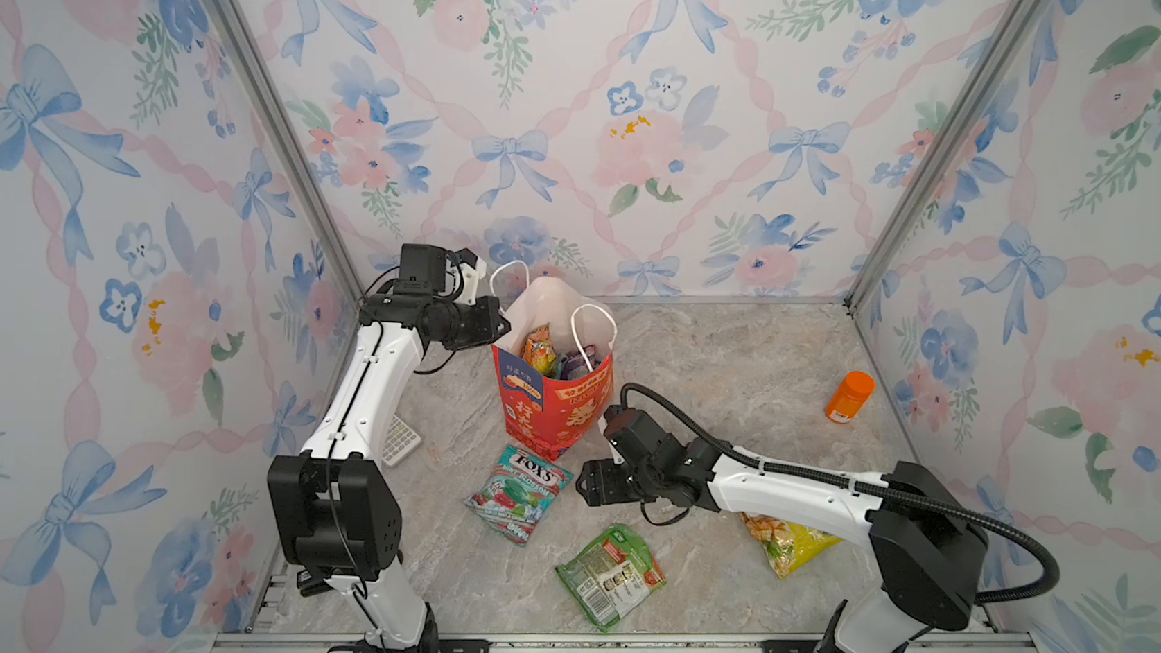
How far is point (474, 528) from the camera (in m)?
0.890
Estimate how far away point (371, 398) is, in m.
0.517
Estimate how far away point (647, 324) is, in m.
1.191
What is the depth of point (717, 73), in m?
0.881
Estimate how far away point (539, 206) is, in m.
1.076
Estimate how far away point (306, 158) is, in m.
0.983
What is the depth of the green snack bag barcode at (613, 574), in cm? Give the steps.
Real span ~ 14.6 cm
Edges: (577, 602), (649, 546)
Span in pixels = sqrt((649 - 577)**2 + (602 - 546)**2) = 91 px
Focal length ~ 520 px
Distance from the camera = focal length * real span / span in pixels = 520 * 14.6 / 91 = 83.4 cm
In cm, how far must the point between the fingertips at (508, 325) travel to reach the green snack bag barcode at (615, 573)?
43.7
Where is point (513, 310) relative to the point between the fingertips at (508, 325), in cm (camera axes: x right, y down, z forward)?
0.7, -2.5, 0.9
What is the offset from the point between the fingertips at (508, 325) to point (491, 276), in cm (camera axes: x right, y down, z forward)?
-1.7, -7.1, -6.1
